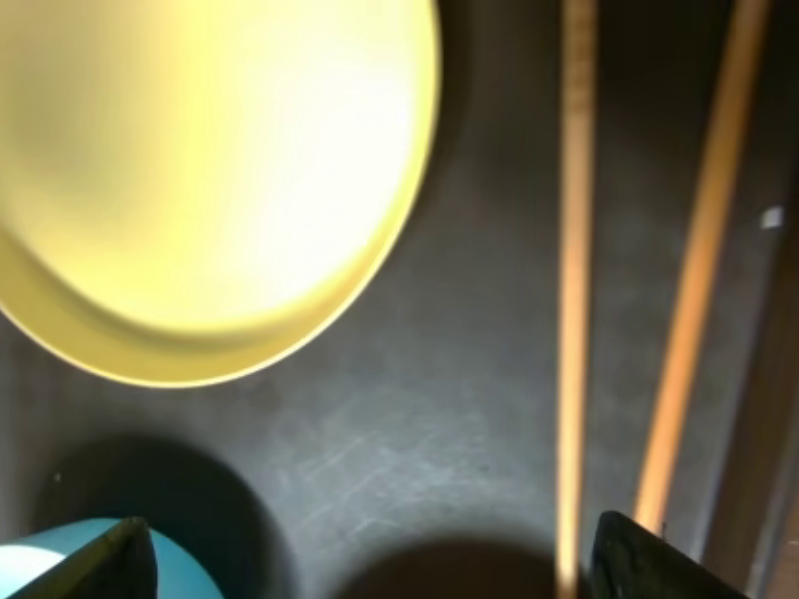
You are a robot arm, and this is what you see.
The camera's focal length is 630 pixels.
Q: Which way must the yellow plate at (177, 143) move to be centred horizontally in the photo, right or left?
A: right
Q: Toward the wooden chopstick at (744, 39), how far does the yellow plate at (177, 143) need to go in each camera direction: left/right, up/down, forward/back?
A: 16.2cm right, 1.1cm up, 5.0cm back
